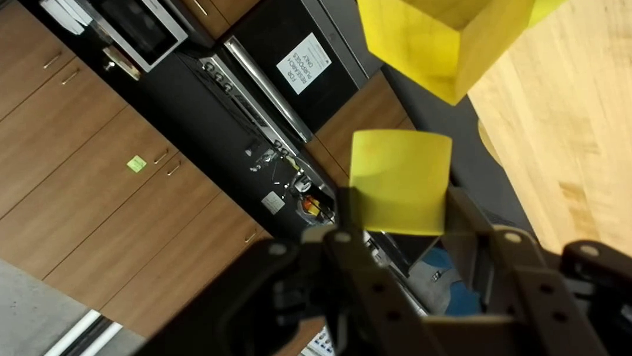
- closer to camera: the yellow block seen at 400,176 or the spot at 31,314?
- Looks like the yellow block seen at 400,176.
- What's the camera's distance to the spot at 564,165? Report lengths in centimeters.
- Looks like 39.4 cm.
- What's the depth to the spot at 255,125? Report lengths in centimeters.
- The spot at 255,125 sits about 260.8 cm away.
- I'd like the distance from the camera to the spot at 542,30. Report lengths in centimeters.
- The depth is 28.7 cm.
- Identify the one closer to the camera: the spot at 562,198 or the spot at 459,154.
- The spot at 562,198 is nearer the lens.
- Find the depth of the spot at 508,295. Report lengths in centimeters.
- Estimated at 9.8 cm.
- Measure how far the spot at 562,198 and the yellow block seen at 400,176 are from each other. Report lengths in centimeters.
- It comes to 37.5 cm.
